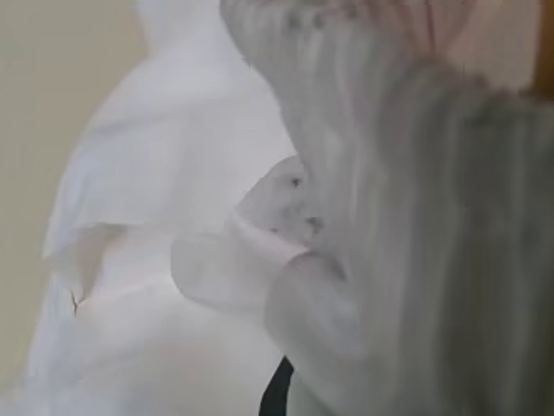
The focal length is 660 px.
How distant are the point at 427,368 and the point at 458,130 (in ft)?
0.083

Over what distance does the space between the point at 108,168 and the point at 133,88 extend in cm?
2.9

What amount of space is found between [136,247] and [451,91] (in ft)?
0.501

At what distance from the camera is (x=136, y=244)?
0.682 ft

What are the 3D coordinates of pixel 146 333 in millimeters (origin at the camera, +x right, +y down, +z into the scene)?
(-37, 36, 195)

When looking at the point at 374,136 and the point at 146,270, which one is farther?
the point at 146,270

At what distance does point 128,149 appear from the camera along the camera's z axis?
0.214m

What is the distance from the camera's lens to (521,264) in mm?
66

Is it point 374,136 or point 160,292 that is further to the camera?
point 160,292

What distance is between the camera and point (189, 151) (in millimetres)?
200

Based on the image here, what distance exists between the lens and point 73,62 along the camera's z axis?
301 millimetres

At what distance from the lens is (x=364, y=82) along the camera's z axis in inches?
3.03

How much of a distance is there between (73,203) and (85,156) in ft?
0.052

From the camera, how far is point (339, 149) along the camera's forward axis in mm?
80

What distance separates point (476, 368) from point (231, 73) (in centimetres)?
14.8

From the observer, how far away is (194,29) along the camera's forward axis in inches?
8.33

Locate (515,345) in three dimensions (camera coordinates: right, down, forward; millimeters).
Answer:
(25, 14, 66)

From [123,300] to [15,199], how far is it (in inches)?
4.87

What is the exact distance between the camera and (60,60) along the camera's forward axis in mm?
309

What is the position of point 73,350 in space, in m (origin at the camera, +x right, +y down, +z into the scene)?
(-0.062, 0.044, 0.209)
